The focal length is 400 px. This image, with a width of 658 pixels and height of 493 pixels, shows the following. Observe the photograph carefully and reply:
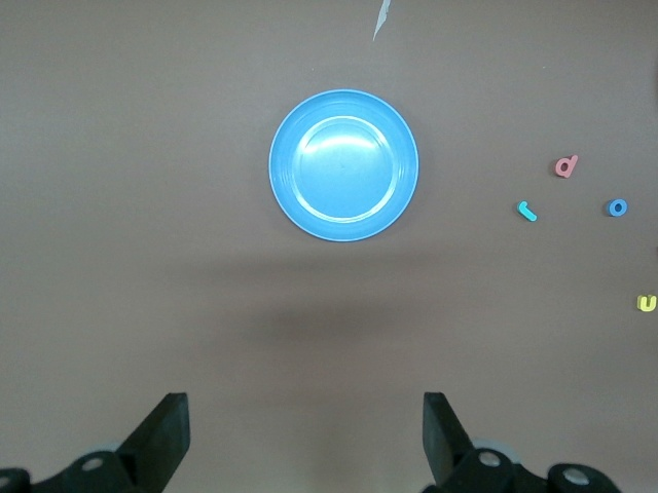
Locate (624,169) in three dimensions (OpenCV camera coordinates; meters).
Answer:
(0.412, -0.114, 0.557)

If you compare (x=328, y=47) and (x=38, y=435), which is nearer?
(x=328, y=47)

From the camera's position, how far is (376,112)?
0.524m

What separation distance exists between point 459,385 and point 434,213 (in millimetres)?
271

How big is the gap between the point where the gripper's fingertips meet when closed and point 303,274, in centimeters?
41.1

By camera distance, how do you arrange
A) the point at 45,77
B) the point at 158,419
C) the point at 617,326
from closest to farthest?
the point at 158,419 → the point at 45,77 → the point at 617,326

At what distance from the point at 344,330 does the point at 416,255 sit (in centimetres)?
15.2

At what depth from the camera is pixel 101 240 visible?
55.8 centimetres

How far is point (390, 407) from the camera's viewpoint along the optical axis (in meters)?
0.615

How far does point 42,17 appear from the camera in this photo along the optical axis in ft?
1.645

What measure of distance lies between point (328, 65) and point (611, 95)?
0.386 m

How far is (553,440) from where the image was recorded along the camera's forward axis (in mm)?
633

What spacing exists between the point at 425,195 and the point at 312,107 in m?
0.195

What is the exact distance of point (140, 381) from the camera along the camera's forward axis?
59.9 cm

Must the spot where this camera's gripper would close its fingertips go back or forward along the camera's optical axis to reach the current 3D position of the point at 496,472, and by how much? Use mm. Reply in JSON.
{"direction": "back", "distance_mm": 66}

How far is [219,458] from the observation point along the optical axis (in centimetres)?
62.7

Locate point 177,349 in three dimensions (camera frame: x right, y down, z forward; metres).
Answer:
(-0.230, 0.147, 0.591)

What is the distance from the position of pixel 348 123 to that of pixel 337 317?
274 millimetres

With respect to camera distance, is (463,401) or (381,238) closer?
(381,238)

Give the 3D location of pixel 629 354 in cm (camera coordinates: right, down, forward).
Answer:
(45.9, 16.1, 60.9)

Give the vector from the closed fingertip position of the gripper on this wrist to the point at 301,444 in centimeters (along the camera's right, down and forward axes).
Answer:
(-3.8, 24.2, 46.0)

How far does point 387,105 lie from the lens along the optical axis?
1.684 feet

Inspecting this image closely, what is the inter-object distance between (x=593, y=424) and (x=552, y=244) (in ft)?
1.010

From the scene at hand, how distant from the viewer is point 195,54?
20.24 inches

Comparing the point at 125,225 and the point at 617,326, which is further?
the point at 617,326

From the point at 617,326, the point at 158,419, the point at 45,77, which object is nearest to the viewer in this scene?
the point at 158,419

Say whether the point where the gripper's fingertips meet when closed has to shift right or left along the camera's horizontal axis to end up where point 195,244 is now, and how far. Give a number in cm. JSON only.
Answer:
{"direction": "left", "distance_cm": 18.2}
